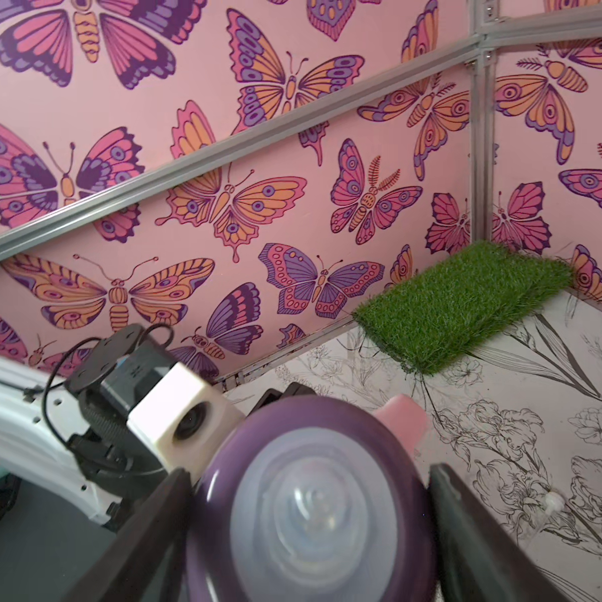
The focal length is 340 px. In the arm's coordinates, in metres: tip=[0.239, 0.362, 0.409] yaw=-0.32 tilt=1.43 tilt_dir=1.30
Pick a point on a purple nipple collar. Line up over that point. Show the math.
Purple nipple collar: pixel (308, 500)
Spot straight below the gripper: (311, 488)
Gap right in the picture ~ 0.002 m
Gap up in the picture ~ -0.006 m
Picture right, in the arm's axes = (cos(yaw), sin(yaw)) = (cos(-0.32), sin(-0.32)) = (0.949, -0.315)
Picture up, in the arm's axes = (-sin(yaw), cos(yaw)) = (0.315, 0.949)
Move = gap right * picture right + gap up * picture up = 0.002 * (0.949, -0.315) + (-0.006) * (0.315, 0.949) = (0.000, -0.006) m
New position = tip + move = (0.239, 0.362) + (0.000, -0.006) = (0.239, 0.356) m
Distance to move = sqrt(0.000**2 + (-0.006)**2) = 0.006 m
Lined up to begin with (within 0.02 m)? 0.006 < 0.02, so yes
